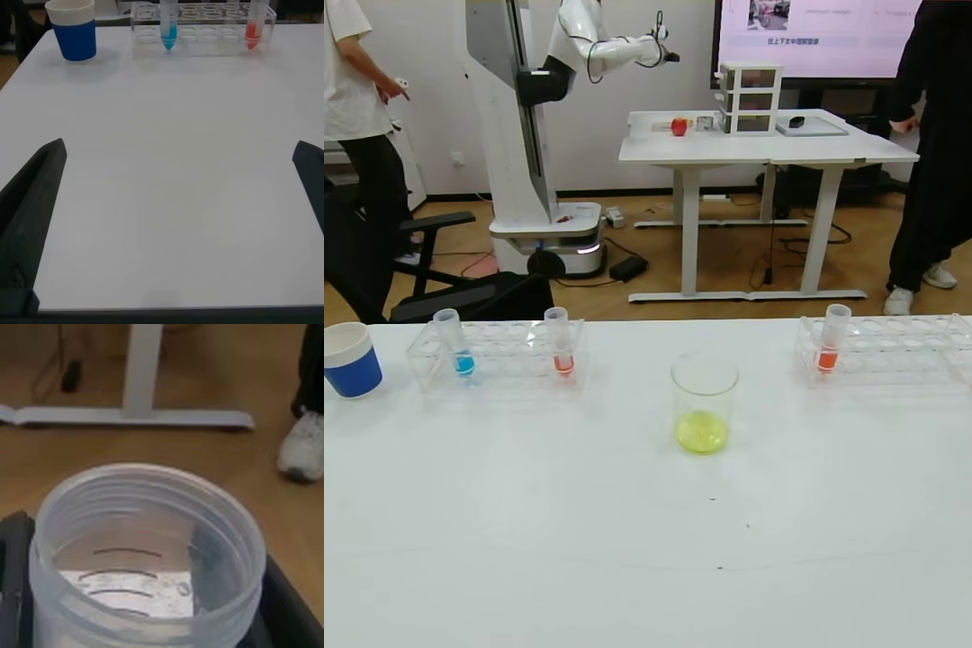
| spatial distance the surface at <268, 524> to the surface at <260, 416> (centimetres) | 41 |
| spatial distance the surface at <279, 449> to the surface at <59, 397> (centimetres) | 57 |
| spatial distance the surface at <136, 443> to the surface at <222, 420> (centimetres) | 23 |
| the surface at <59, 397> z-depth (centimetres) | 177 |
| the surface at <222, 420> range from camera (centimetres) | 172 |
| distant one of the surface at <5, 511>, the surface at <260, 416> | surface at <260, 416> |
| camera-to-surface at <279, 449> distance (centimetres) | 168 |
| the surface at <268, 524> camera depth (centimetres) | 147 |
